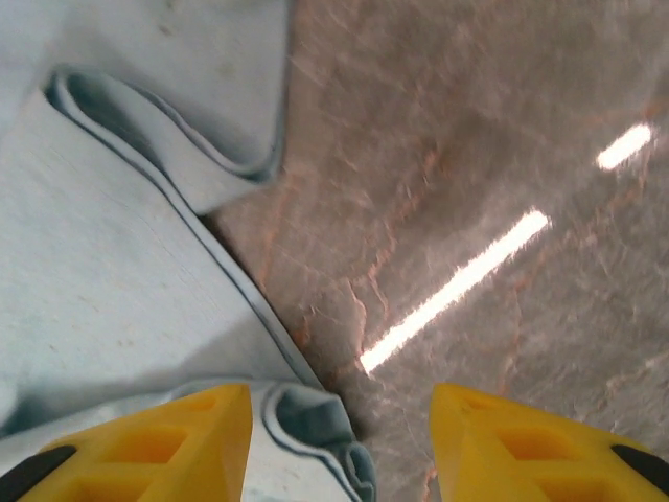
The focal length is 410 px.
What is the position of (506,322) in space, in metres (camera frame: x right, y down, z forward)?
(0.059, 0.026, 0.143)

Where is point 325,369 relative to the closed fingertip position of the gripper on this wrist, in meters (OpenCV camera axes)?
(-0.006, 0.015, 0.074)

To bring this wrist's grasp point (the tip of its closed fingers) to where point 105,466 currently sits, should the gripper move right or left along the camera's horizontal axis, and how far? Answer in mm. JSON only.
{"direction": "left", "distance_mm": 34}

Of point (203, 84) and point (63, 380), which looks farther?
point (63, 380)

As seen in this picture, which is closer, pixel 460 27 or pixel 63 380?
pixel 460 27

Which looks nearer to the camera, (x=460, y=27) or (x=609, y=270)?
(x=460, y=27)

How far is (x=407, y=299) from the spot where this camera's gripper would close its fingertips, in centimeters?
6.0

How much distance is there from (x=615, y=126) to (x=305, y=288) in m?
0.11

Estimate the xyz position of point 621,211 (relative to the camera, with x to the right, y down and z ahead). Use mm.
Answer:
(84, -11, 120)

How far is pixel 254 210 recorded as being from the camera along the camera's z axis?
0.14 metres

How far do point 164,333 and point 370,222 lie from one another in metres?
0.10

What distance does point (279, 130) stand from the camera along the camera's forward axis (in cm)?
12.9

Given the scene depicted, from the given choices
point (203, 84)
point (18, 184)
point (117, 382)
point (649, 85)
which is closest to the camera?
point (649, 85)

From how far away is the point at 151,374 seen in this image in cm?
18.7

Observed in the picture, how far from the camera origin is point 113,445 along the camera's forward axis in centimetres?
6.5

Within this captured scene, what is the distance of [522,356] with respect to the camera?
0.483 ft

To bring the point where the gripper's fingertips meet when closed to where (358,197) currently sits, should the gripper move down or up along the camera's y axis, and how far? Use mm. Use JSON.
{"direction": "up", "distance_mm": 52}

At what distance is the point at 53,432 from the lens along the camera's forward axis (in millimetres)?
200

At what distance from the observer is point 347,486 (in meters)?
0.15

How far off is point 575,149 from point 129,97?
13.9cm

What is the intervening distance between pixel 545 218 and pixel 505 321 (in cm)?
3.9

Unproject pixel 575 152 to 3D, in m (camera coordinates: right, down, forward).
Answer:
(0.068, -0.027, 0.116)

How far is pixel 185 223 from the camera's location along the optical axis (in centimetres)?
14.9

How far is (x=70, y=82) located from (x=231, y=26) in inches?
2.33

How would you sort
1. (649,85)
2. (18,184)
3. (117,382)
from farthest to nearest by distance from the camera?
(117,382) → (18,184) → (649,85)

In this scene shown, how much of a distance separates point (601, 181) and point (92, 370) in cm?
22.3

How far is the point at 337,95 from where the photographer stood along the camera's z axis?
121mm
